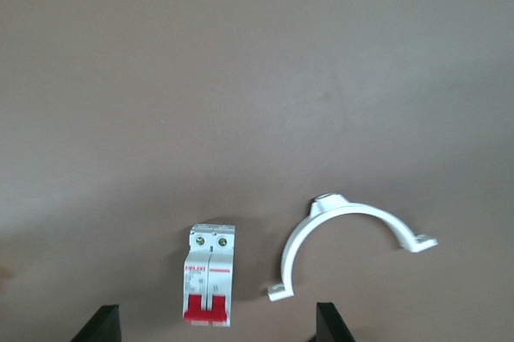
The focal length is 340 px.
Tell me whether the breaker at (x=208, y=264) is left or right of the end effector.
Left
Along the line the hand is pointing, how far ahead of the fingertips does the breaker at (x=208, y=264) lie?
8.7 centimeters
